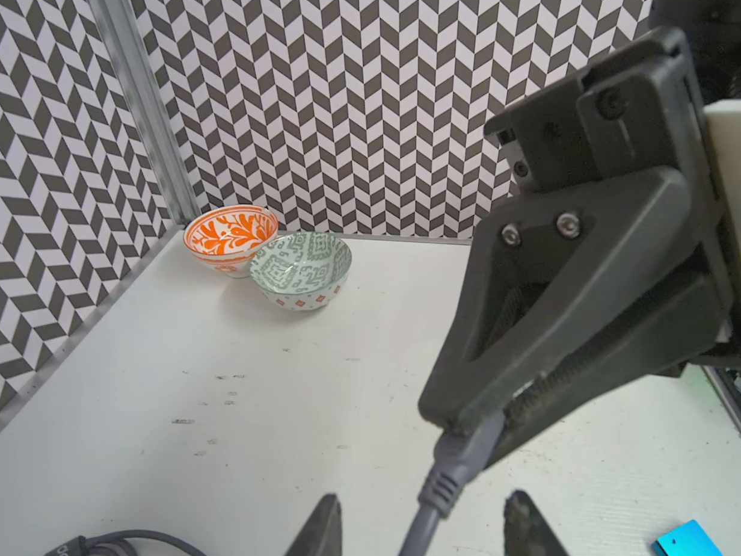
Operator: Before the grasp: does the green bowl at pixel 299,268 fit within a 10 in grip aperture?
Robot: yep
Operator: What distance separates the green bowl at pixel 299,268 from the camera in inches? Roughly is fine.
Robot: 21
